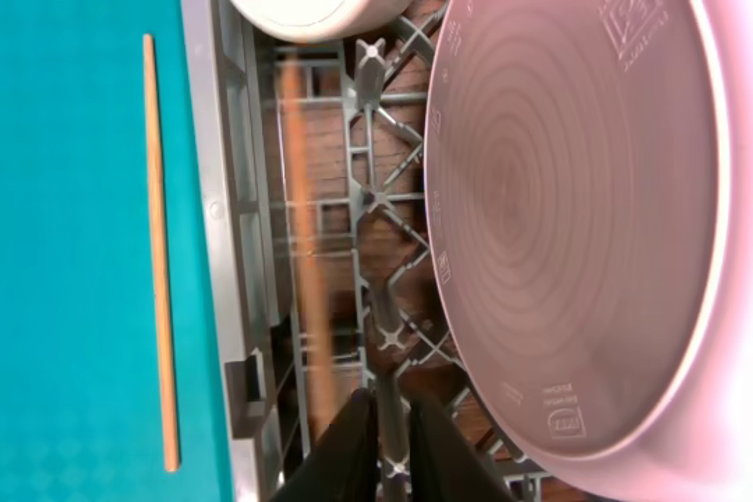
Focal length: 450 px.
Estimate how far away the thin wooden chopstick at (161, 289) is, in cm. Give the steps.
Real size ≈ 24.4 cm
Edges: (146, 35), (172, 472)
Size in the image = √((172 − 146)² + (472 − 35)²) = 438 px
Depth = focal length × real size ÷ size in the image = 450 × 24.4 ÷ 438 = 25.1 cm
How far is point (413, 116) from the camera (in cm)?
24.3
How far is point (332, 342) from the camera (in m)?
0.26
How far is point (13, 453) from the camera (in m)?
0.25
